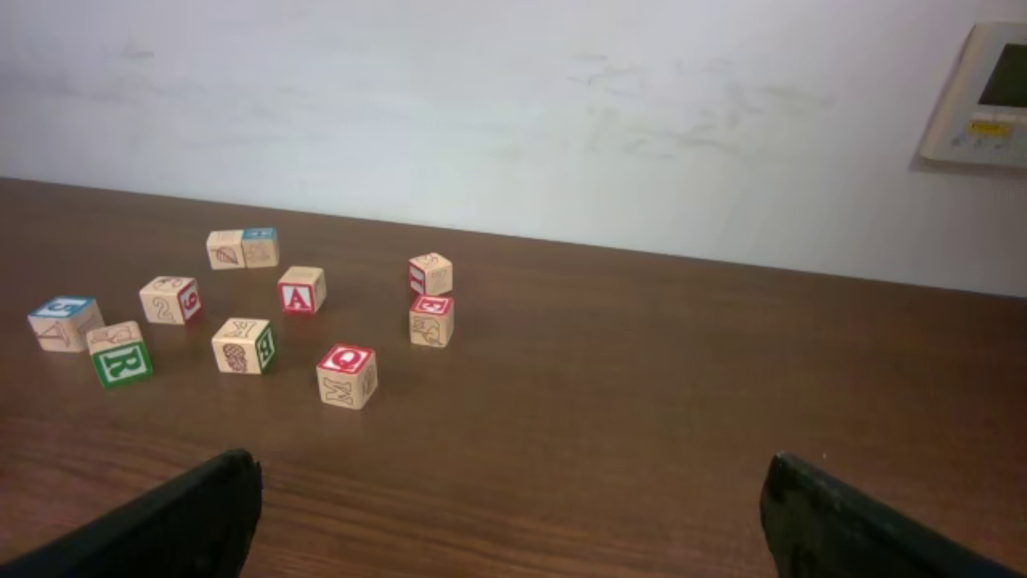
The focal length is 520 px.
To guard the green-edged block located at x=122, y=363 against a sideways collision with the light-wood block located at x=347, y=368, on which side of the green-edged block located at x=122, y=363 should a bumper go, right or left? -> right
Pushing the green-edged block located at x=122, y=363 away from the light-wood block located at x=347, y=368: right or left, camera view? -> left
